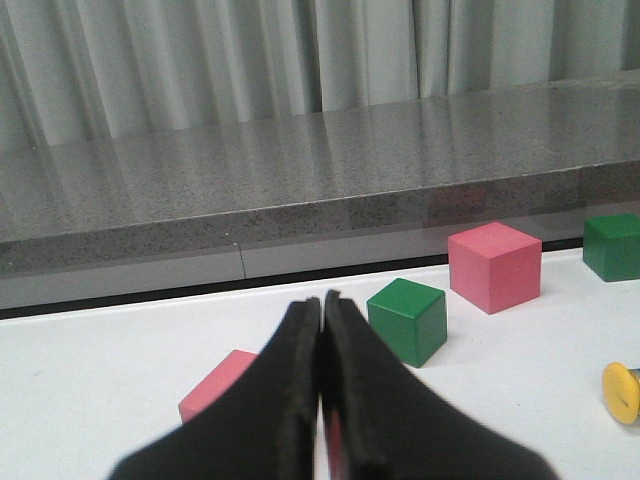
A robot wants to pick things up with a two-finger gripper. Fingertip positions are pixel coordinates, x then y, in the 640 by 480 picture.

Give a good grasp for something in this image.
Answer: [[359, 329], [456, 320]]

